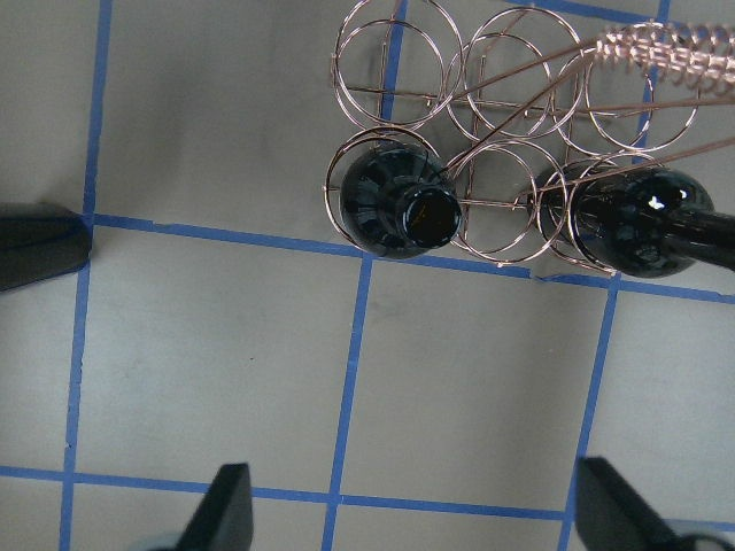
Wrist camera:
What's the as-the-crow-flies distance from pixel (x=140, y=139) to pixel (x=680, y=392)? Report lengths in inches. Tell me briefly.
Between pixel (x=140, y=139) and pixel (x=680, y=392), the distance is 22.0 inches.
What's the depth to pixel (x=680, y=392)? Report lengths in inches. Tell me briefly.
The range from the camera to pixel (x=680, y=392) is 20.6 inches.
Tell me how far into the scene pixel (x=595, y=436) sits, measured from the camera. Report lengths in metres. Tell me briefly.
The distance between the lens and pixel (x=595, y=436) is 0.523 metres.
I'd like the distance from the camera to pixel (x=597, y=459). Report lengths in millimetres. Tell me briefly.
The camera is separated from pixel (x=597, y=459) by 141 millimetres.
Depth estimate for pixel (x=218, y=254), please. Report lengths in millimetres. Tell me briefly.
The range from the camera to pixel (x=218, y=254) is 470 millimetres.
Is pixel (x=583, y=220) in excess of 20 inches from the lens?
no
